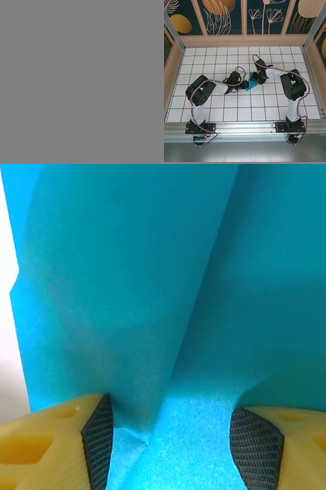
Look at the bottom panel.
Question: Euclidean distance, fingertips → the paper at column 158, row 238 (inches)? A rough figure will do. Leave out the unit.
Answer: 2

